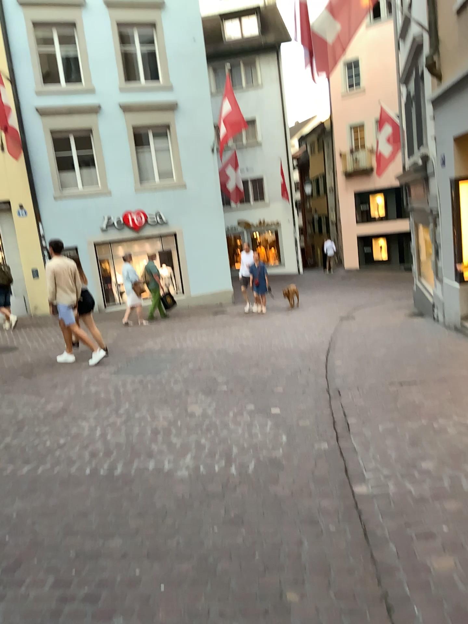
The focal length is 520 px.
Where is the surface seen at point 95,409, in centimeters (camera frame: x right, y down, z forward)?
(-128, 97, 484)

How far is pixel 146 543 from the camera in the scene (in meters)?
2.57

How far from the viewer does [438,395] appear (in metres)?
4.61

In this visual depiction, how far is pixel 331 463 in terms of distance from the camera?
3422 mm

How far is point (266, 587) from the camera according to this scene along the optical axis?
7.15ft

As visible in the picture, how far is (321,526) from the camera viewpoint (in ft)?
8.68

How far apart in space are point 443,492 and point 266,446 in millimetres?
1295

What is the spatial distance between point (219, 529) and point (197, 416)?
6.17 ft

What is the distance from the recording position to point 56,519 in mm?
2861

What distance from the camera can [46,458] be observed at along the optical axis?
372 cm

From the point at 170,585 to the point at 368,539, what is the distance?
37.9 inches

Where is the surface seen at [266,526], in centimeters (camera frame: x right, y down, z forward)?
(17, 114, 267)

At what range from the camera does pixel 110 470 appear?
3461 mm

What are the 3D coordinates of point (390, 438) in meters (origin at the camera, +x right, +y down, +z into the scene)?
(1.13, 0.96, 3.74)

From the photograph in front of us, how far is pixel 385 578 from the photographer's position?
2203mm
